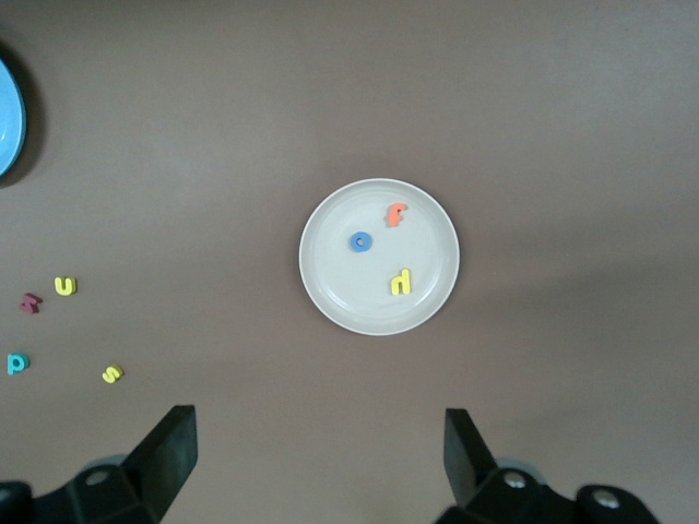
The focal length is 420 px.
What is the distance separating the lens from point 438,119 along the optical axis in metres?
0.510

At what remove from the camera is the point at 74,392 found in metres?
0.615

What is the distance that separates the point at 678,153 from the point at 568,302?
0.218 m

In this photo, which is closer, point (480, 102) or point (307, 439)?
point (480, 102)

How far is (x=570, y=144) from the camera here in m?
0.506

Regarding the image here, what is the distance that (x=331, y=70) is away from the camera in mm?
507

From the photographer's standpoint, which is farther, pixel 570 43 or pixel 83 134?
pixel 83 134

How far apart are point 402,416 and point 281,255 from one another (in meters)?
0.279

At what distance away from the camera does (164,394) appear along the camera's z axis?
1.993 feet

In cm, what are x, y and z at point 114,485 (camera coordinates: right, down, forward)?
(-5.9, 5.5, 10.3)

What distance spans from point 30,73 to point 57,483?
0.594 metres

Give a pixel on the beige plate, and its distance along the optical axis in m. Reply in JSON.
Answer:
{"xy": [347, 293], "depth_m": 0.555}

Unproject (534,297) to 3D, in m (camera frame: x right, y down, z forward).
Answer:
(0.236, 0.044, 0.545)

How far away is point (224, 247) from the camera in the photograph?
1.832ft

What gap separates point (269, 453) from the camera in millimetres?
616

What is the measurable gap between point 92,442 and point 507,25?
80.4cm

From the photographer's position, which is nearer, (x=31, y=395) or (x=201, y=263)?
(x=201, y=263)

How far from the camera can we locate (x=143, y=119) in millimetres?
532
